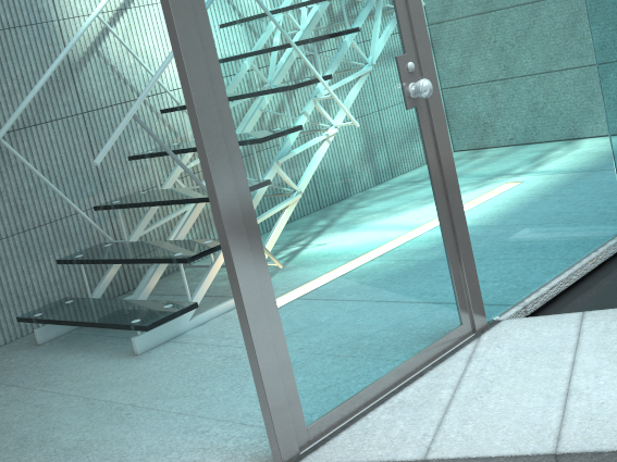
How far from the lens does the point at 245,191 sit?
2.10 m

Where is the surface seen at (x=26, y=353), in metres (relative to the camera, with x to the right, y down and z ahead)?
(-1.06, 0.46, 3.61)

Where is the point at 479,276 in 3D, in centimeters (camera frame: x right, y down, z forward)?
(48, 13, 274)

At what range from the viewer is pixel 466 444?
2066 mm

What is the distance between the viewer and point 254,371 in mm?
2120

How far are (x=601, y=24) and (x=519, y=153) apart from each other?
0.67 m

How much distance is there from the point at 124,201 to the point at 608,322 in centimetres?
208

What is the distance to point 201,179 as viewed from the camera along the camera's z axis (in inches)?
180

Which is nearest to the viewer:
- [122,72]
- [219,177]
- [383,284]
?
[219,177]

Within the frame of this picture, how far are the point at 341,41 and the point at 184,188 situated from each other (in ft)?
5.53

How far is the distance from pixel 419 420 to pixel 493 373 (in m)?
0.28

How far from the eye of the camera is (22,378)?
3.29 metres

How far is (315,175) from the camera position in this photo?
227cm

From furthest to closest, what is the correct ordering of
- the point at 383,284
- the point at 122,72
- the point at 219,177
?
the point at 122,72 > the point at 383,284 > the point at 219,177

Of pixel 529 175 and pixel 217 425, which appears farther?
pixel 529 175

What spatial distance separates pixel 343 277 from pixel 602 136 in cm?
142

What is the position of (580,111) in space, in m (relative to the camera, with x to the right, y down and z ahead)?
(0.90, -0.40, 3.21)

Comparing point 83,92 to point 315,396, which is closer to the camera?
point 315,396

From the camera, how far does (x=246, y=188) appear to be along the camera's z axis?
2101mm

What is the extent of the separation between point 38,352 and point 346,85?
1833mm

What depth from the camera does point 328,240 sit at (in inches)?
90.3

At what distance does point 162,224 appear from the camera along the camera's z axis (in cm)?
440

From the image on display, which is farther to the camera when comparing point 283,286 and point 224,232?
point 283,286
